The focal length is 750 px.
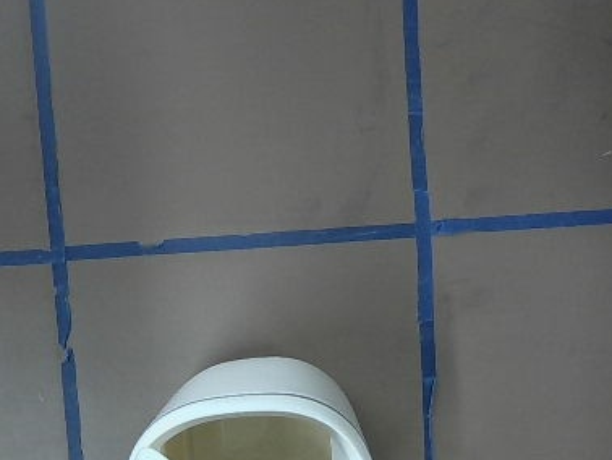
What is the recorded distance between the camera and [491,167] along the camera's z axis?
0.498 meters

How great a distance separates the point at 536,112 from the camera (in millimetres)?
495

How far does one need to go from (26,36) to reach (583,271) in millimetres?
398

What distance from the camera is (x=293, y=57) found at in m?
0.492

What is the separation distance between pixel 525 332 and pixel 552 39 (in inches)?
7.65

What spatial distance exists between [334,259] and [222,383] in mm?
126

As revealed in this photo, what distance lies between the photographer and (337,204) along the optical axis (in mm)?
499

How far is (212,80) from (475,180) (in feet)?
0.606

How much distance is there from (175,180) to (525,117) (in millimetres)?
234

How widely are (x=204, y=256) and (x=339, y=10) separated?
18.3 cm

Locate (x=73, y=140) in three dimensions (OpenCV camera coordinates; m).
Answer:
(-0.152, -0.059, 0.493)

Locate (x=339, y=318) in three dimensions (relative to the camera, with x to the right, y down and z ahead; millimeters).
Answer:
(22, 60, 503)

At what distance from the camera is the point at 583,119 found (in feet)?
1.626

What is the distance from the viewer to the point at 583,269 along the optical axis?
1.647ft

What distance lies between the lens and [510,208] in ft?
1.639

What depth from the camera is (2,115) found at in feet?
1.611

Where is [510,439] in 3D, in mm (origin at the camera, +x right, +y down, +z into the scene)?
(141, 144, 509)

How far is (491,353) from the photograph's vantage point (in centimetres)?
50.5
